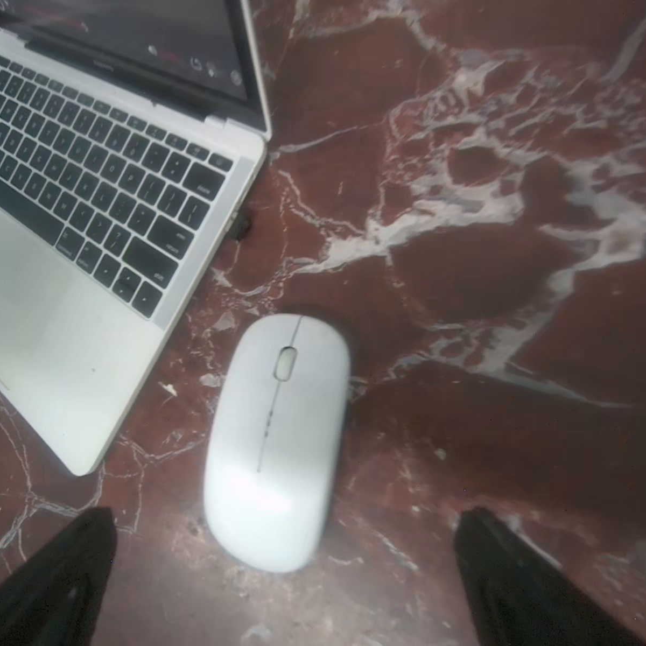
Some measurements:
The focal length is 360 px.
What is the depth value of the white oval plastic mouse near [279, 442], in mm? Approx. 160 mm.
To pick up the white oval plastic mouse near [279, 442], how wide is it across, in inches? Approx. 2.4 in.
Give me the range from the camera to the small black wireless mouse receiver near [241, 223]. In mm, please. Approx. 204 mm.
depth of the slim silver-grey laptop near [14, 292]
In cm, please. Approx. 25.6 cm.
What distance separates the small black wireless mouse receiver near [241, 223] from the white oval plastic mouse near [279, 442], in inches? Approx. 4.4 in.
